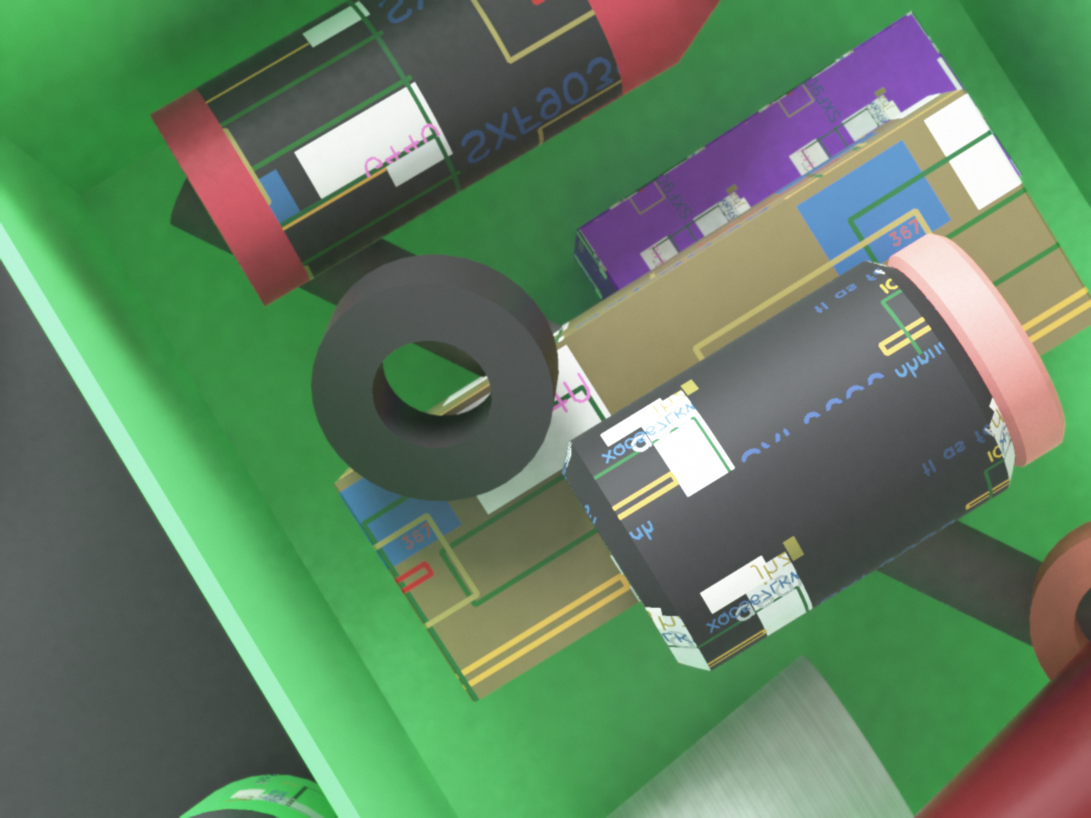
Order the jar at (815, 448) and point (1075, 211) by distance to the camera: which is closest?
the jar at (815, 448)
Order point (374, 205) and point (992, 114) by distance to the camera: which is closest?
point (374, 205)
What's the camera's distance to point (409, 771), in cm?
roughly 70.0 cm
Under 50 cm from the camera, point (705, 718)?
no
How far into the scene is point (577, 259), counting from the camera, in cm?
roughly 75.8 cm
